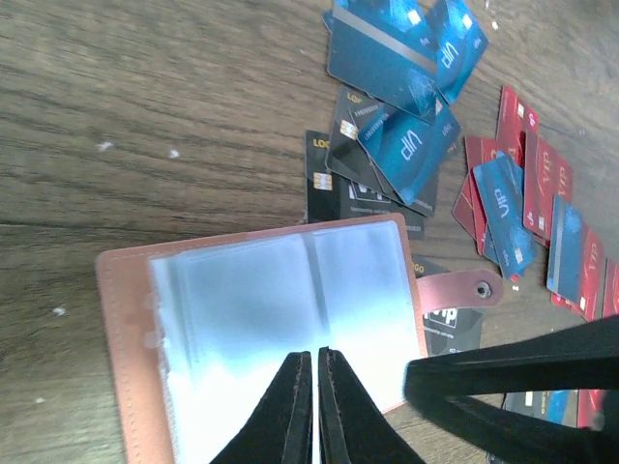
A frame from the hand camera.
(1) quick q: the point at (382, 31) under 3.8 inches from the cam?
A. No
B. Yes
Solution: A
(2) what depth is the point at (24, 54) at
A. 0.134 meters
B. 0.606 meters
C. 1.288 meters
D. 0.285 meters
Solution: A
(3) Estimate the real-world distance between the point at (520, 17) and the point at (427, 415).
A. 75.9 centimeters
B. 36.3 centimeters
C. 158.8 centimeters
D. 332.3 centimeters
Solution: B
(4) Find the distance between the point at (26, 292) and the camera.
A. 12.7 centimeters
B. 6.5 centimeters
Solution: A
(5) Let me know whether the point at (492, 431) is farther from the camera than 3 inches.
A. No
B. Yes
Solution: B
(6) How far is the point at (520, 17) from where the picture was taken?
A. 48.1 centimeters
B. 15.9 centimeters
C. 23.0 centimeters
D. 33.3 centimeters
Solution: D
